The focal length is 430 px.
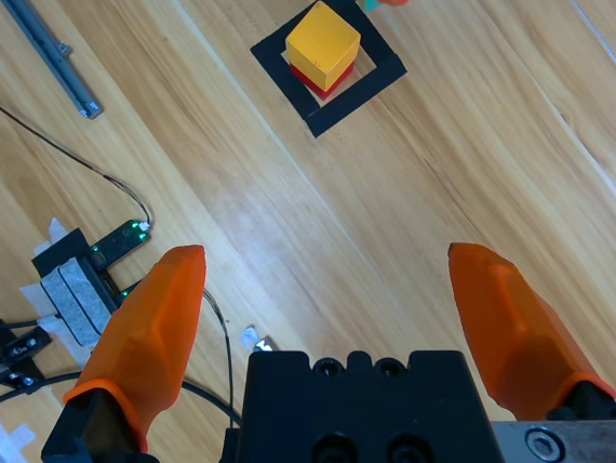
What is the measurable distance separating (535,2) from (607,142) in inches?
5.54

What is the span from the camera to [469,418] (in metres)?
0.07

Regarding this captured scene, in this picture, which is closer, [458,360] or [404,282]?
[458,360]

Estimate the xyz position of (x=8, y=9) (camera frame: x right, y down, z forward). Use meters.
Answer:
(-0.270, -0.200, 0.381)

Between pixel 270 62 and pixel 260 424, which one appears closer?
pixel 260 424

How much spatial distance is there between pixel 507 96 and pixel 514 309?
1.089 ft

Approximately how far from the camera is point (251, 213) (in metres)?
0.39

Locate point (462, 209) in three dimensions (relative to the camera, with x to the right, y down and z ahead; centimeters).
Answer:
(13.9, -2.0, 38.2)

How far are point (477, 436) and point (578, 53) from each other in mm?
422

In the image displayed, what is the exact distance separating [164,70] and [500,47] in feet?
1.01

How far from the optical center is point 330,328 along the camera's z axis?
0.39 m

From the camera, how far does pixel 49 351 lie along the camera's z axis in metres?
0.40

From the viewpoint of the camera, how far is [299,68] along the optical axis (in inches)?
13.58

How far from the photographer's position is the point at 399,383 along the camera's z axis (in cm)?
7.6

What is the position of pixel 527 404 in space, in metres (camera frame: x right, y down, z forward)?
(0.054, 0.043, 0.103)

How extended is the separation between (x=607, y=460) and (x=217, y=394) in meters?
0.37

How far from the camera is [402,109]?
38.3 cm

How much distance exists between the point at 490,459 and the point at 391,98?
1.177 feet

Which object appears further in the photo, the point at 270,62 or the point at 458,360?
the point at 270,62

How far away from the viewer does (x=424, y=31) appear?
381 millimetres

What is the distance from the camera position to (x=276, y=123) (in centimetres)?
38.8
